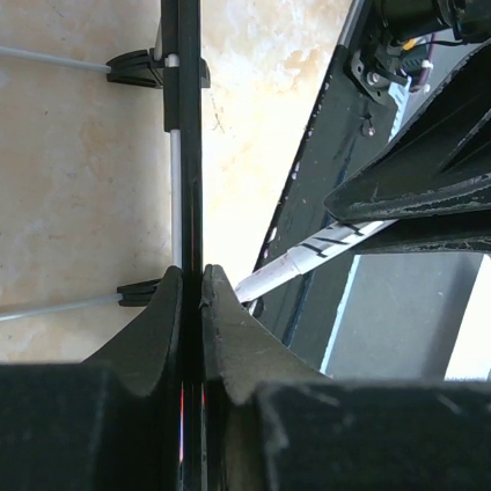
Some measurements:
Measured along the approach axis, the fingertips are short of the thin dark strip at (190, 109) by 2 cm.
